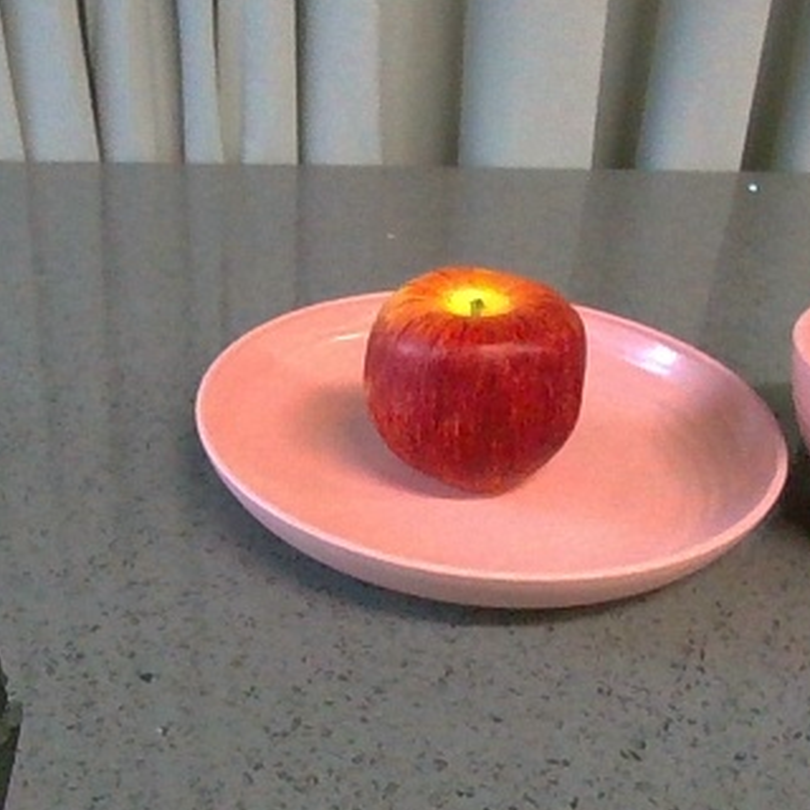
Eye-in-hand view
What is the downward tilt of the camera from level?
27 degrees

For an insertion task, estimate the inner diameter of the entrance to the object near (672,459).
18.3 centimeters

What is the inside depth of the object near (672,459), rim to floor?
2.4 centimeters

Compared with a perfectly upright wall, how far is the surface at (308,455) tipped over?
83 degrees

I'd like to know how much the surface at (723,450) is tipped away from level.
44 degrees

